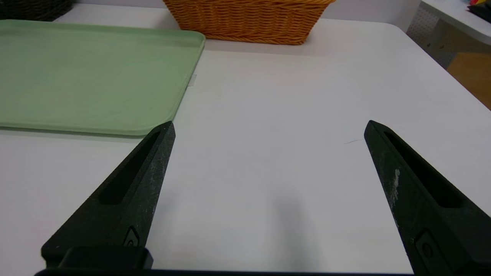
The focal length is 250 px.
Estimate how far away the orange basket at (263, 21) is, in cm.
42.0
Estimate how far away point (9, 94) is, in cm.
29.5
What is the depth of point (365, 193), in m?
0.217
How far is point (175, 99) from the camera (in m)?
0.302
